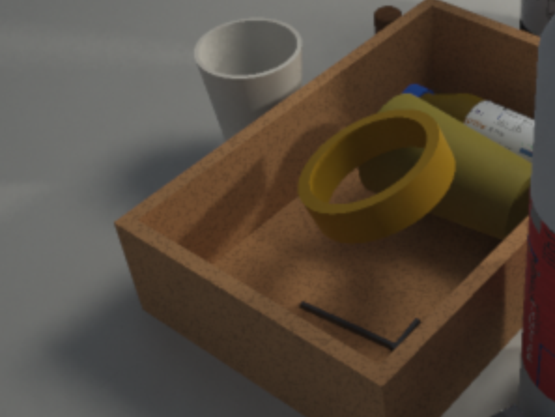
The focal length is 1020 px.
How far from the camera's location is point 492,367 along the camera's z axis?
58.2 centimetres

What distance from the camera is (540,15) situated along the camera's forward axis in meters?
0.742

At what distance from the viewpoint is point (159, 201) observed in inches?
24.17

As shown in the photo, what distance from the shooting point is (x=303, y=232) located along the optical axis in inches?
26.90

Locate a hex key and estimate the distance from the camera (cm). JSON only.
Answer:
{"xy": [359, 330], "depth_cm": 60.7}

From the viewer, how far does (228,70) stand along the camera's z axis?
0.730 m

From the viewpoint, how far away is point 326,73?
690mm

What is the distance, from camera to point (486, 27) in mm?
711
